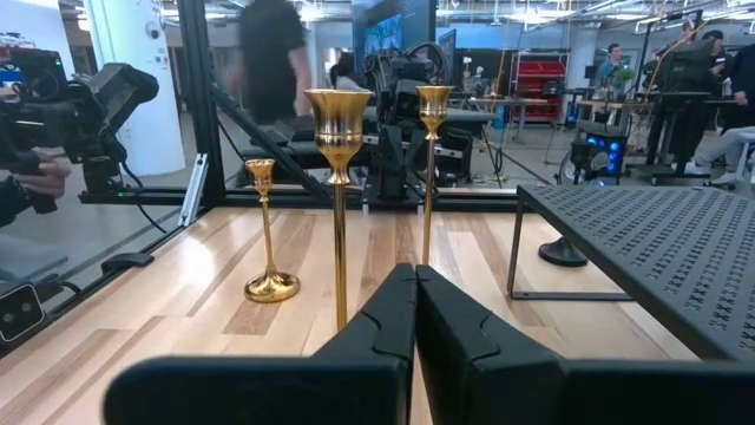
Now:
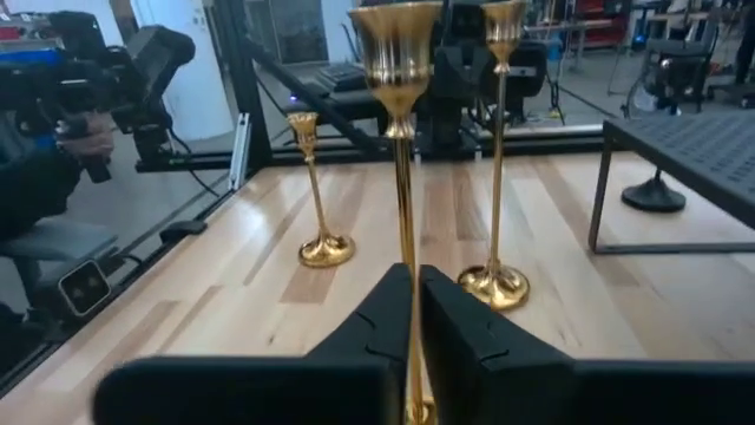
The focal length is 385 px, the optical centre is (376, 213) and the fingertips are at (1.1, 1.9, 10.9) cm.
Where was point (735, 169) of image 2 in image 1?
[613, 235]
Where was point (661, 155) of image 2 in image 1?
[556, 218]
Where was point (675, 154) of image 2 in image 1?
[567, 218]
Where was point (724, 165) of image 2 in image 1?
[605, 230]
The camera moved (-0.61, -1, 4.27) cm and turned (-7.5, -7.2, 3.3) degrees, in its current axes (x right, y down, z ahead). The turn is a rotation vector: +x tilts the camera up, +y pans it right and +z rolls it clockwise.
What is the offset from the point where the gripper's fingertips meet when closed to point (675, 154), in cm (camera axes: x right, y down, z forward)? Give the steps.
In image 1: (567, 218)
Lens distortion: too large to triangulate
Depth ≈ 25.9 cm
Right of the camera ≈ 20.3 cm
Down from the camera ≈ -4.1 cm
Offset = (right, down, depth) - fingertips = (20.3, -4.1, 25.9) - (1.1, 1.9, 10.9) = (19.2, -6.0, 15.0) cm
Would closing now pinch that exact spot? no
